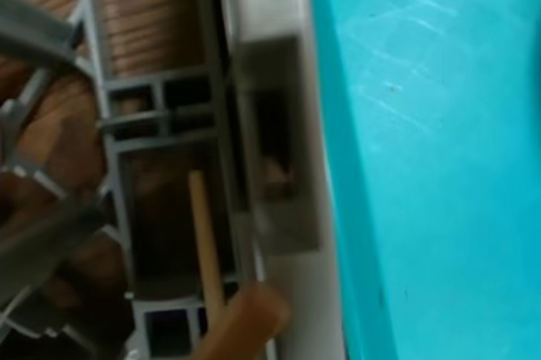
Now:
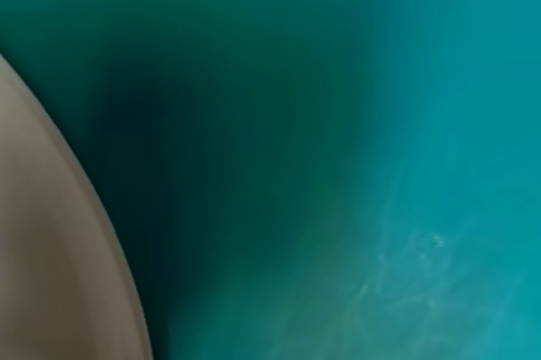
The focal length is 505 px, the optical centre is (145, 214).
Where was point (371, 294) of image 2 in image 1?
out of view
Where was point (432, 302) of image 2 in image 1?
out of view
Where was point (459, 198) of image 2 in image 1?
out of view
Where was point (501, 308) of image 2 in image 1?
out of view
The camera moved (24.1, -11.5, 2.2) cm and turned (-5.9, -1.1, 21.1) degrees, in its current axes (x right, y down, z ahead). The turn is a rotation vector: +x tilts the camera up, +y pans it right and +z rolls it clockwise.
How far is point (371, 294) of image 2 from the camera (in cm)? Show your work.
Match in image 1: out of view, so can't triangulate
Depth ≈ 9.3 cm
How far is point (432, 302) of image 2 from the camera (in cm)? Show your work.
Match in image 1: out of view, so can't triangulate
Depth ≈ 9.2 cm
